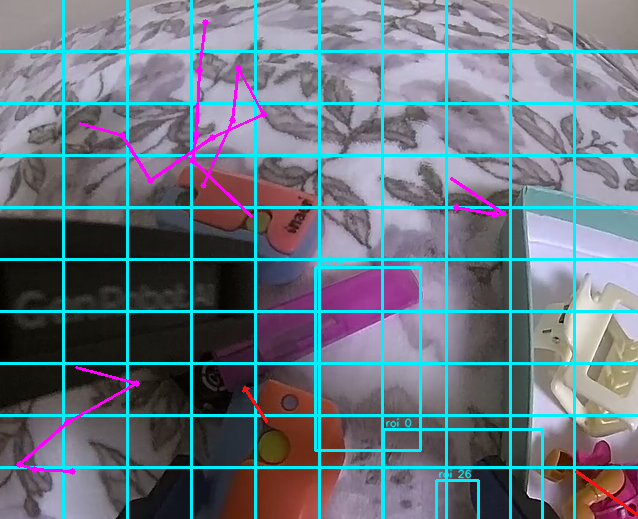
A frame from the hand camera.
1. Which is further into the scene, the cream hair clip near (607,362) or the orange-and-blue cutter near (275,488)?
The cream hair clip.
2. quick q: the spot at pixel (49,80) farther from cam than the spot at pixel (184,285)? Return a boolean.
True
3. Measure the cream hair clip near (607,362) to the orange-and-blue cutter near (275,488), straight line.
14.0 cm.
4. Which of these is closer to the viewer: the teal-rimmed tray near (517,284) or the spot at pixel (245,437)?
The spot at pixel (245,437).
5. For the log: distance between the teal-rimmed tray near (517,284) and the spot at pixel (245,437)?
10.9 cm.
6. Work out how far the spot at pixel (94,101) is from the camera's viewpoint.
25.5 cm.
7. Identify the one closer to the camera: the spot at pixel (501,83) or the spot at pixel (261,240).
The spot at pixel (261,240).
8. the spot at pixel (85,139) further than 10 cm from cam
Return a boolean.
True
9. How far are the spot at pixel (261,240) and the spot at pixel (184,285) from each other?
8.7 cm.
